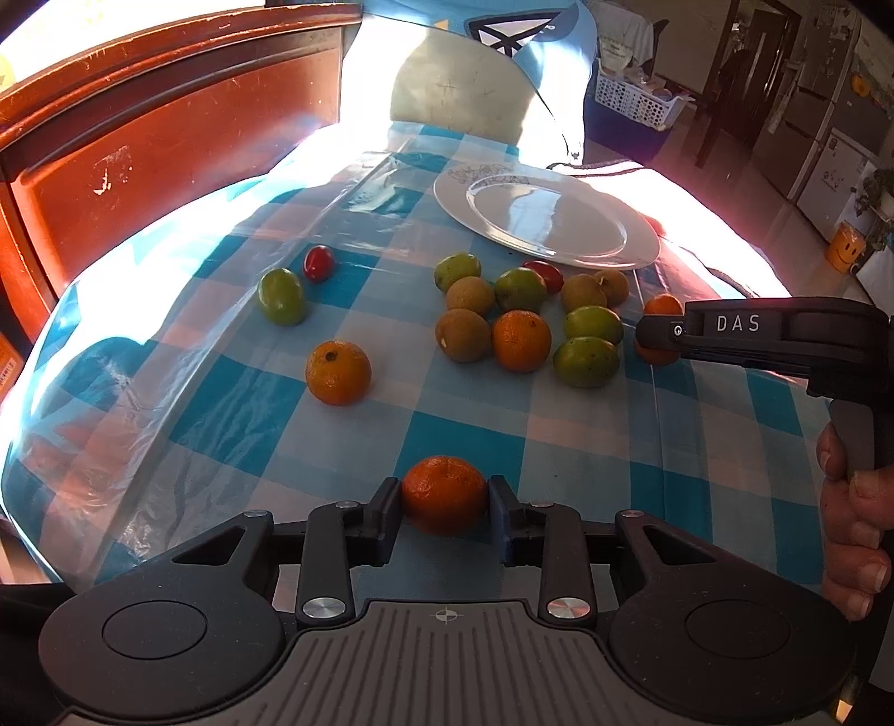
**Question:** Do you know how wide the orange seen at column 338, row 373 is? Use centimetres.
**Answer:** 3.1 centimetres

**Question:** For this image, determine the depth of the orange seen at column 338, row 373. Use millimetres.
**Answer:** 183 millimetres

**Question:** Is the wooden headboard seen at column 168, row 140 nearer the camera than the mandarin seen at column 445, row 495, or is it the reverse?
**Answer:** The mandarin

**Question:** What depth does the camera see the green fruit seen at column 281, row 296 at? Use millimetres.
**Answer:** 213 millimetres

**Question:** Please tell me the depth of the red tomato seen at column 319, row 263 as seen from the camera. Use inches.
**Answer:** 9.6 inches

